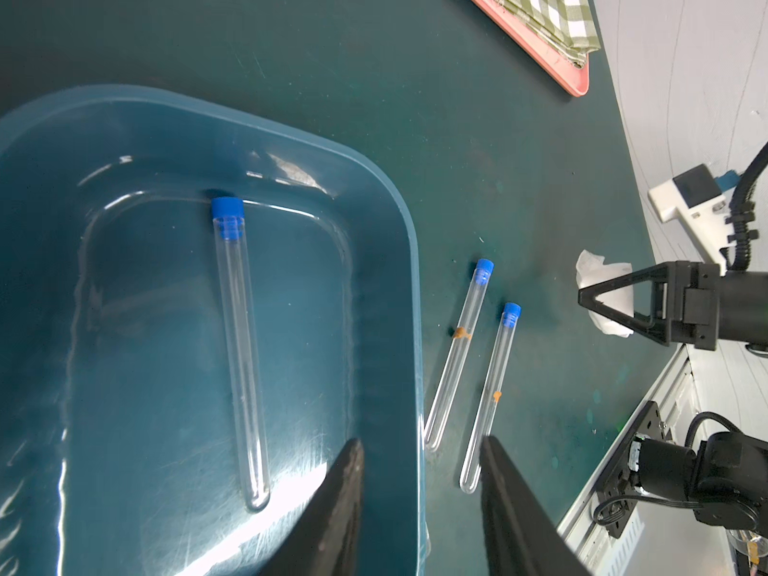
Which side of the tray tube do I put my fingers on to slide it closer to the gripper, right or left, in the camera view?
Left
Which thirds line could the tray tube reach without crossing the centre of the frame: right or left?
Left
